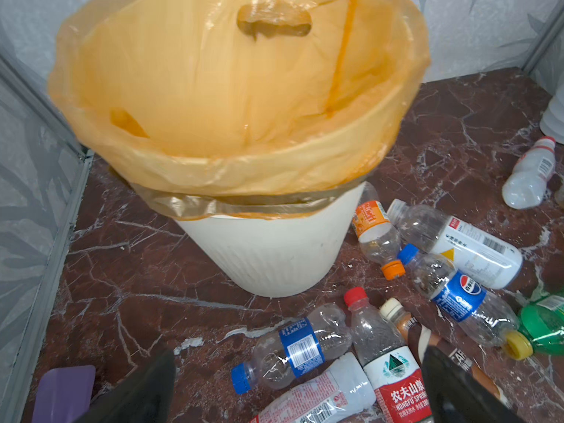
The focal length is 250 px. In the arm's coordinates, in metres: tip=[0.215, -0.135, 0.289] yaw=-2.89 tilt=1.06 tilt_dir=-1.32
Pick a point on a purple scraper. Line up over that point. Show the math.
Purple scraper: at (62, 402)
Spot straight below the gripper: (298, 385)
Offset right in the picture ≈ -0.295 m
Offset up in the picture ≈ -0.014 m
Picture right, in the arm's axes = (cos(yaw), sin(yaw)) = (cos(-2.89), sin(-2.89)) = (-0.969, -0.249)
Picture up, in the arm's axes = (-sin(yaw), cos(yaw)) = (0.249, -0.969)
Move = offset right · picture right + offset up · picture up = -0.295 · (-0.969, -0.249) + (-0.014) · (0.249, -0.969) = (0.282, 0.087) m
Goal = tip + move = (0.215, -0.135) + (0.282, 0.087) = (0.497, -0.048) m
Length of the move = √(0.282² + 0.087²) = 0.295 m
Already lined up (within 0.02 m)? 0.295 ≥ 0.02, so no
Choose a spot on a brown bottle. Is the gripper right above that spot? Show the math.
Brown bottle: at (418, 335)
Spot straight below the gripper: (298, 385)
Offset right in the picture ≈ 0.158 m
Offset up in the picture ≈ 0.051 m
Picture right, in the arm's axes = (cos(yaw), sin(yaw)) = (cos(-2.89), sin(-2.89)) = (-0.969, -0.249)
Picture up, in the arm's axes = (-sin(yaw), cos(yaw)) = (0.249, -0.969)
Move = offset right · picture right + offset up · picture up = 0.158 · (-0.969, -0.249) + 0.051 · (0.249, -0.969) = (-0.140, -0.089) m
Goal = tip + move = (0.215, -0.135) + (-0.140, -0.089) = (0.075, -0.224) m
Length of the move = √((-0.140)² + (-0.089)²) = 0.166 m
Lined up (within 0.02 m)? 0.166 ≥ 0.02, so no
